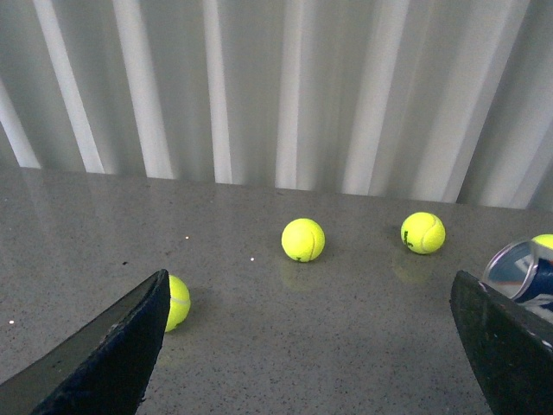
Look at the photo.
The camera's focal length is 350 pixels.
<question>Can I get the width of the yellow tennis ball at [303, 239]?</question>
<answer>6.4 centimeters</answer>
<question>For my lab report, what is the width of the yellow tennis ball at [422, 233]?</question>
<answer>6.7 centimeters</answer>
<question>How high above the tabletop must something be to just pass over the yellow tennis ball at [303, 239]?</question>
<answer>6.2 centimeters</answer>
